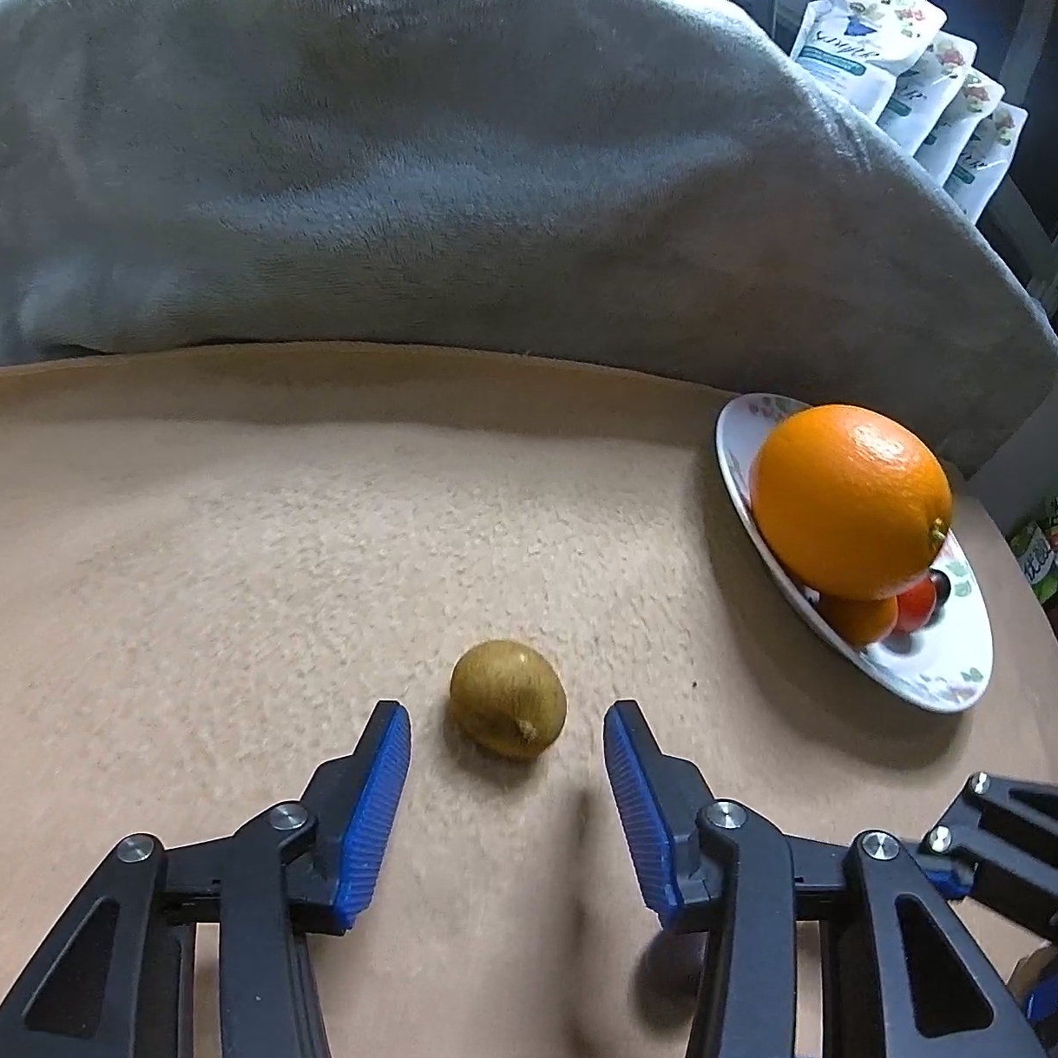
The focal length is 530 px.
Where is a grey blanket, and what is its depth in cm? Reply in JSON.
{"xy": [389, 191], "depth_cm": 13.1}
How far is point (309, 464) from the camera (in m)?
0.17
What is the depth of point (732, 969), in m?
0.05
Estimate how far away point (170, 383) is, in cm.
16.1
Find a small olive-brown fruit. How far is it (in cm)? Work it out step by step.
Pixel: (509, 699)
Edges: (451, 680), (565, 718)
Span in the image = √((565 - 451)² + (718 - 680)²) = 120 px
True span ≈ 2.8 cm
Depth = focal length · true span / span in the image = 530 · 2.8 / 120 = 12.4 cm
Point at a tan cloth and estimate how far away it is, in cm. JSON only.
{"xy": [170, 565], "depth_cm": 13.2}
